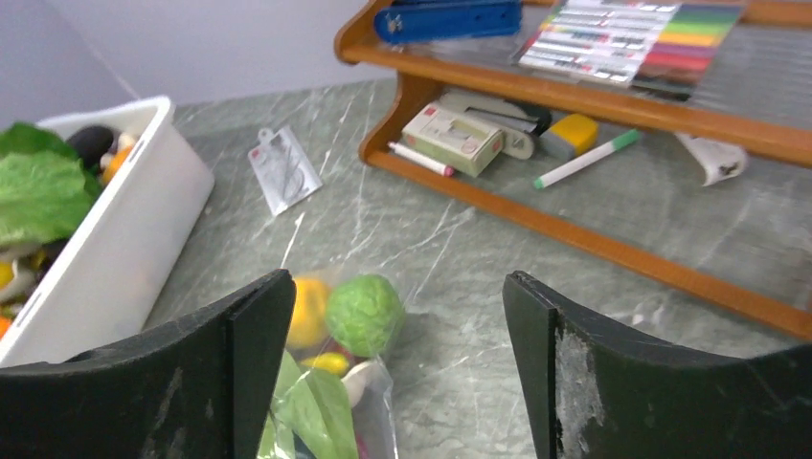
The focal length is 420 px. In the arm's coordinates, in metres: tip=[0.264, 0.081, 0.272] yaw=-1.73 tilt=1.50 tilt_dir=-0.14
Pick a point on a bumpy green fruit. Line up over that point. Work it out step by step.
Bumpy green fruit: at (365, 315)
Going straight down, the gripper lands at: (498, 422)
Offset right in the picture ≈ -0.097 m
Offset up in the picture ≈ 0.078 m
Picture right, in the arm's axes = (cos(yaw), sin(yaw)) = (cos(-1.73), sin(-1.73)) = (-0.159, -0.987)
Picture up, in the arm's axes = (-sin(yaw), cos(yaw)) = (0.987, -0.159)
Move = offset right × picture right + offset up × picture up = -0.097 × (-0.159, -0.987) + 0.078 × (0.987, -0.159) = (0.092, 0.083) m
New position = tip + move = (0.264, 0.081) + (0.092, 0.083) = (0.356, 0.164) m
Distance to move = √(0.092² + 0.083²) = 0.124 m
Lined up already (within 0.02 m)? 0.124 ≥ 0.02, so no
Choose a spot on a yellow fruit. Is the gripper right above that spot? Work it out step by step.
Yellow fruit: at (308, 329)
Going straight down, the gripper lands at: (498, 422)
Offset right in the picture ≈ -0.160 m
Offset up in the picture ≈ 0.078 m
Picture right, in the arm's axes = (cos(yaw), sin(yaw)) = (cos(-1.73), sin(-1.73)) = (-0.159, -0.987)
Picture up, in the arm's axes = (-sin(yaw), cos(yaw)) = (0.987, -0.159)
Move = offset right × picture right + offset up × picture up = -0.160 × (-0.159, -0.987) + 0.078 × (0.987, -0.159) = (0.102, 0.146) m
New position = tip + move = (0.264, 0.081) + (0.102, 0.146) = (0.366, 0.227) m
Distance to move = √(0.102² + 0.146²) = 0.178 m
Lined up (within 0.02 m)? 0.178 ≥ 0.02, so no
